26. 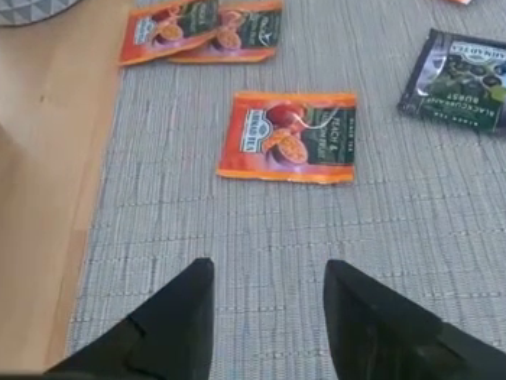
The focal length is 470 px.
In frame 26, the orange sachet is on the left.
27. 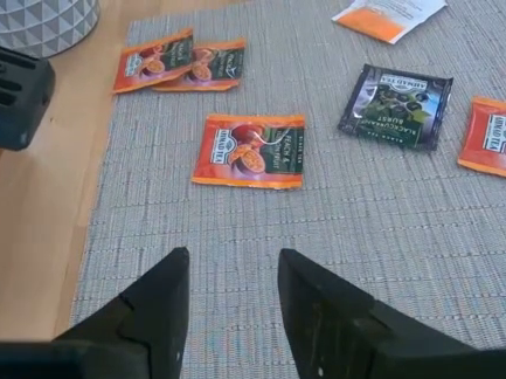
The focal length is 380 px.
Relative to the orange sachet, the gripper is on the right.
